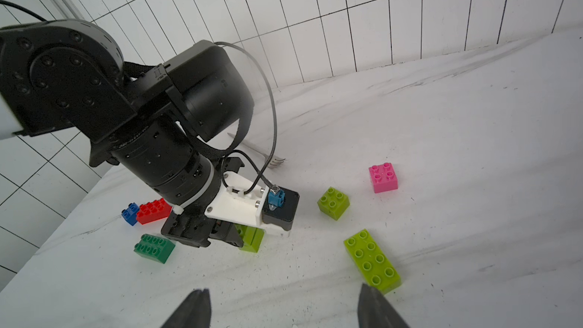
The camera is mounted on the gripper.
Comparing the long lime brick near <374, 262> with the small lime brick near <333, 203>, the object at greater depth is the small lime brick.
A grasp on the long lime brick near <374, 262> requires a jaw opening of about 3.3 cm.
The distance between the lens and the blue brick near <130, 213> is 49.3 cm.
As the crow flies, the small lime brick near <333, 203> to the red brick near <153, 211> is 34.4 cm.
